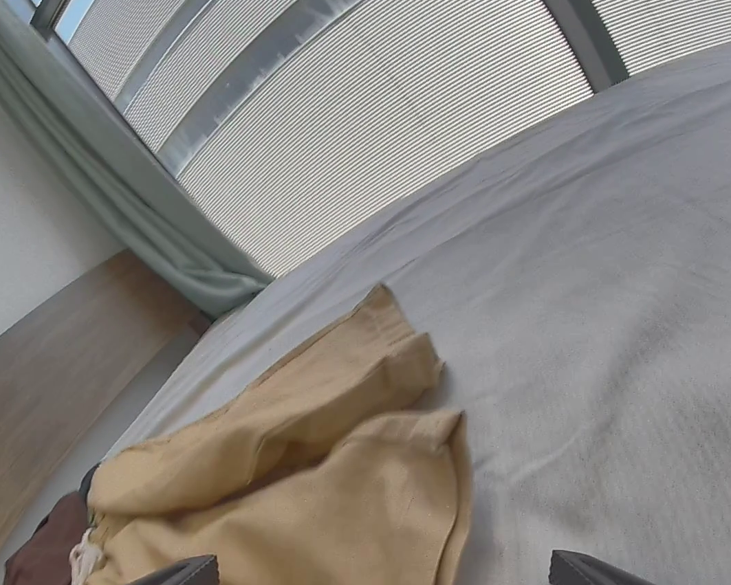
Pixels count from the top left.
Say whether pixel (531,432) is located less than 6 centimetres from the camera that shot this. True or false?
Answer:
False
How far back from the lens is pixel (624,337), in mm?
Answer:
132 millimetres
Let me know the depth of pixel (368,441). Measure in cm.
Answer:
13.0 centimetres
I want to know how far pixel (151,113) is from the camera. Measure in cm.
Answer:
119.9 centimetres
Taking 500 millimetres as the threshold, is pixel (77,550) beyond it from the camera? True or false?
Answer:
False
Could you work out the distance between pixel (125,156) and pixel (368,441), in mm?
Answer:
1412 millimetres
